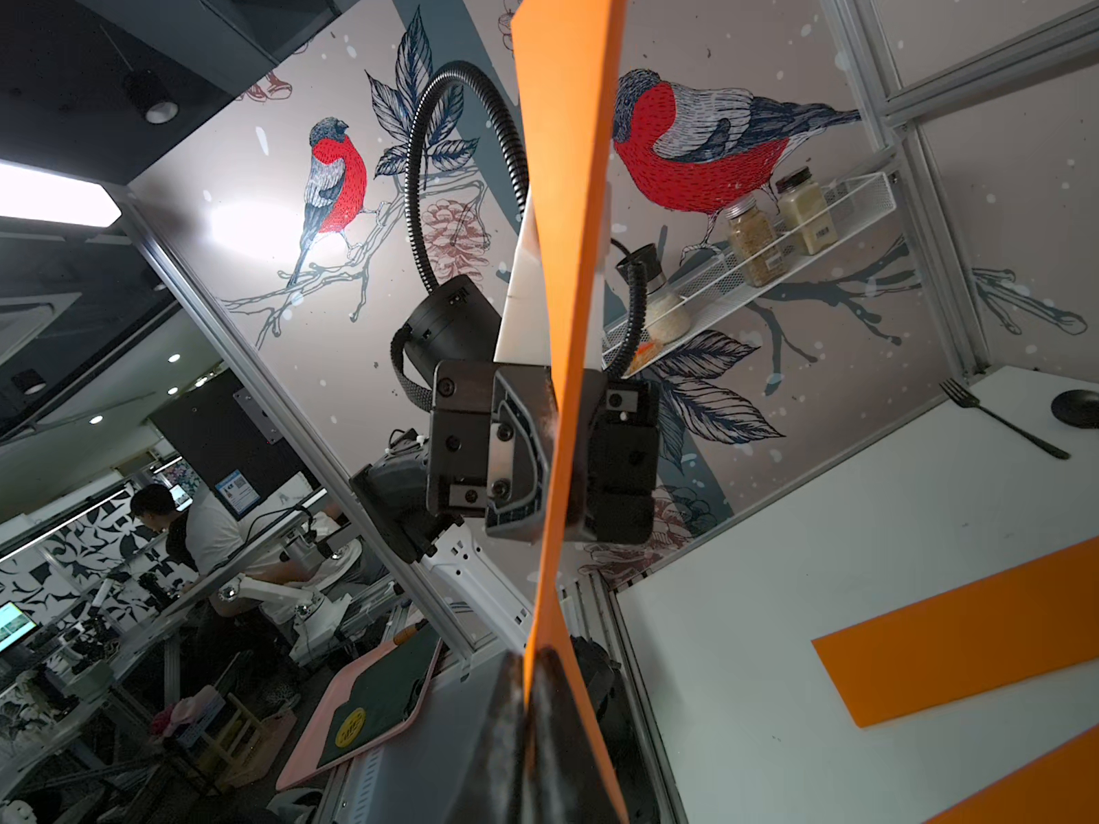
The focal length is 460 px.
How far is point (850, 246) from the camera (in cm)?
75.9
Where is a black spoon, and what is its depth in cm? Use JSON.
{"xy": [1071, 407], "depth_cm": 58.2}
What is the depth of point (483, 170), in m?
0.71
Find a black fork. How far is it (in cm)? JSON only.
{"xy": [957, 393], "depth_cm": 72.5}
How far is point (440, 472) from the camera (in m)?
0.20
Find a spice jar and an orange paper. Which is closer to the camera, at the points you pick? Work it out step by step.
Spice jar: at (801, 201), depth ≈ 63.1 cm
Orange paper: at (966, 633), depth ≈ 47.0 cm
Compare the depths: 47.0 < 63.1
Closer to the camera: orange paper
